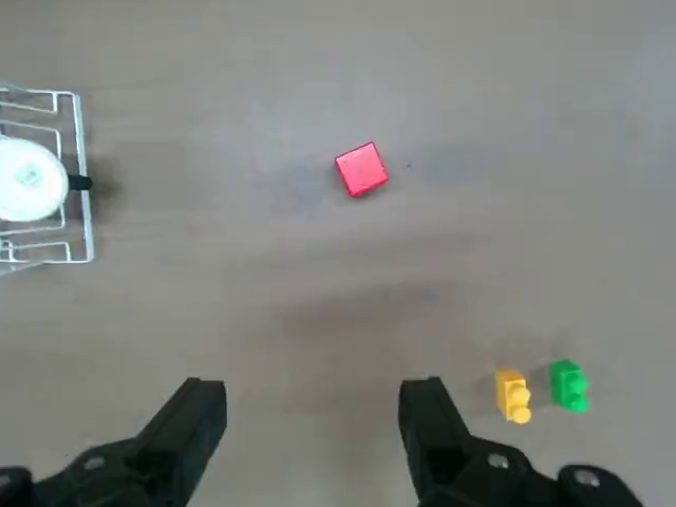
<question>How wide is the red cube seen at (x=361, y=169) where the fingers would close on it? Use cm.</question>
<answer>5.0</answer>
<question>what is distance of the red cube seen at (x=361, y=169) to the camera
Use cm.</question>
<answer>46.3</answer>
